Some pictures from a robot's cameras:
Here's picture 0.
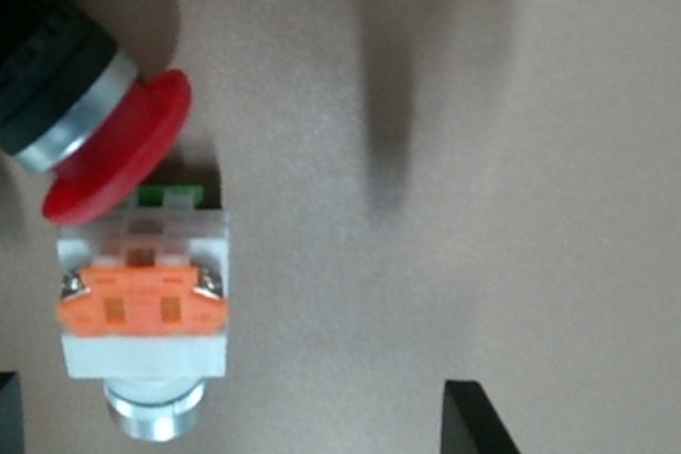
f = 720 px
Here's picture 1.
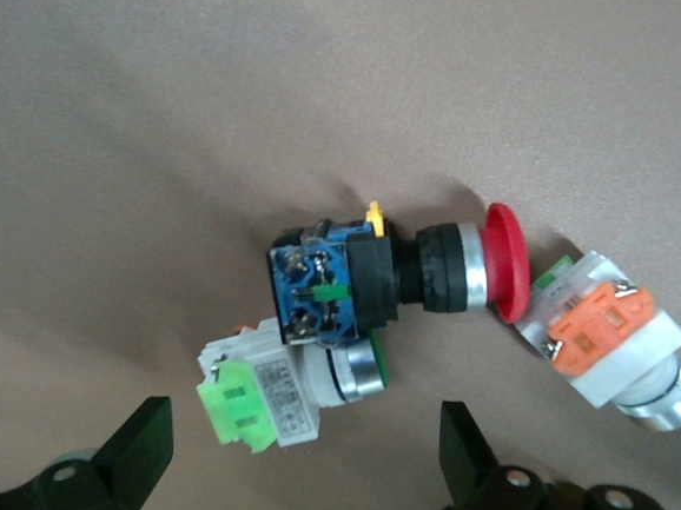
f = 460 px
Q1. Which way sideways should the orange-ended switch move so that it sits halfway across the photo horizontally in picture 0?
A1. right

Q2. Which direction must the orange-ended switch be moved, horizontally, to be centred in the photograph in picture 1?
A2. left

